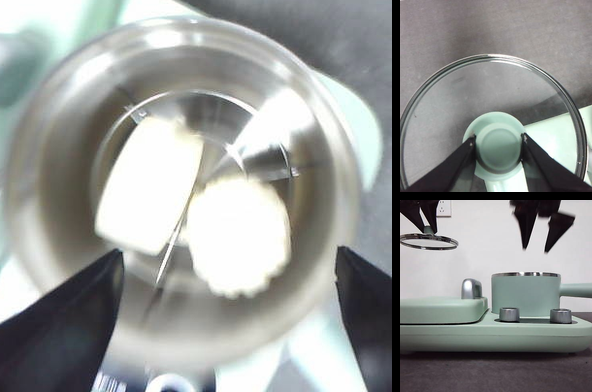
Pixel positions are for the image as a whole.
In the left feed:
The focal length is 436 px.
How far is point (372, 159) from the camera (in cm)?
26.1
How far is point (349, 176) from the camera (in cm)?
17.1
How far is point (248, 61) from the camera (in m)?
0.187
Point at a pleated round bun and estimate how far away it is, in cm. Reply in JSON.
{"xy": [240, 235], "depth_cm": 20.4}
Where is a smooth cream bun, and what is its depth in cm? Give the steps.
Location: (149, 182)
Endpoints: (110, 169), (186, 199)
Size in pixels = sqrt((186 - 110)^2 + (199 - 169)^2) = 82 px
True size: about 3.8 cm
Depth = focal length * true size / size in pixels = 436 * 3.8 / 82 = 20.2 cm
